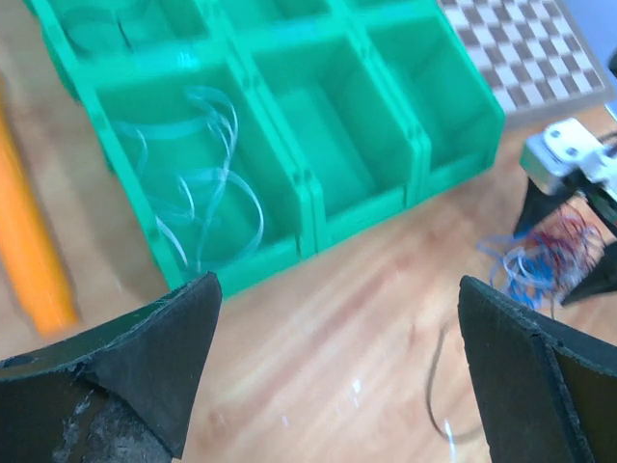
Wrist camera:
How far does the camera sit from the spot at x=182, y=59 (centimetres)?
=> 32.7 centimetres
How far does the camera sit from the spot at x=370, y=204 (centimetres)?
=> 38.0 centimetres
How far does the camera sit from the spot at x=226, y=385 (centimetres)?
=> 34.2 centimetres
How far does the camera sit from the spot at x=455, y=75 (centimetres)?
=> 44.5 centimetres
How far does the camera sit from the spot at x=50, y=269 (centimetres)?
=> 30.9 centimetres
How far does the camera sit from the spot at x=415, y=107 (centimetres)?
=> 48.6 centimetres
